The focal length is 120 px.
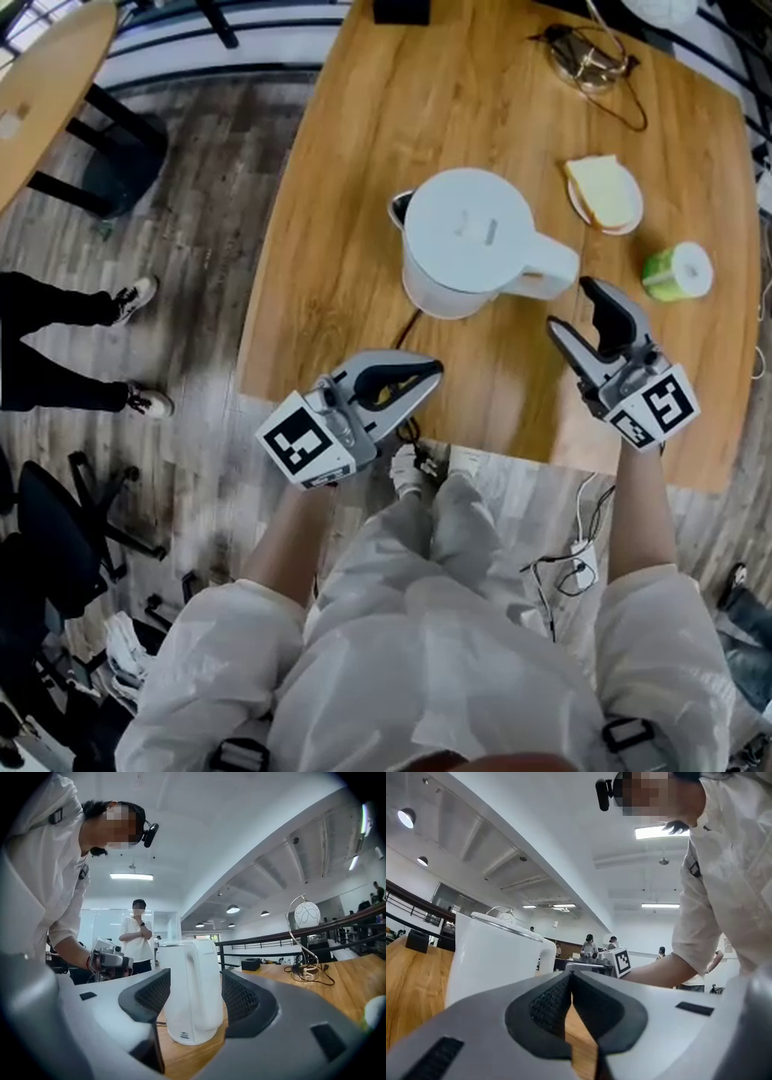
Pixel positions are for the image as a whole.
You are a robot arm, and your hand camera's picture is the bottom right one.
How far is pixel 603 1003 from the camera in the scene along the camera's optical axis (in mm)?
75

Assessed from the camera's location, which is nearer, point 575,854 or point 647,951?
point 575,854

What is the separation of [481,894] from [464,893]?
85.5 cm

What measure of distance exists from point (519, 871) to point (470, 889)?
112.19 inches

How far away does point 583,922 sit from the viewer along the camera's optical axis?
557.0cm

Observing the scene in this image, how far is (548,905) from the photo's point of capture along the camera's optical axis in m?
5.41

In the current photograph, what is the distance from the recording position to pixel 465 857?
3282 mm

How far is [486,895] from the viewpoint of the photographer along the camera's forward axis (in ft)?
15.72

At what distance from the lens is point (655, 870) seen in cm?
281.0

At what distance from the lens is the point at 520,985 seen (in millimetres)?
73

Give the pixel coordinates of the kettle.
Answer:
(494,958)

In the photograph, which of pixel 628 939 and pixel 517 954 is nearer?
pixel 517 954

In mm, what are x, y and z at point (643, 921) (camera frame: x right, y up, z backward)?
(2709, 173, -4606)

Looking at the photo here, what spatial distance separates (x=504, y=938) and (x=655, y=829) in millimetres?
2185

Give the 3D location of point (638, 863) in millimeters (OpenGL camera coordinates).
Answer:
(1581, 1556, -2607)

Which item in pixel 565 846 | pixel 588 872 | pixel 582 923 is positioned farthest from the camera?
pixel 582 923

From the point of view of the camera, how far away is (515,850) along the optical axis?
295.1 centimetres

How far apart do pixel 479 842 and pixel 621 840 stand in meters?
4.65
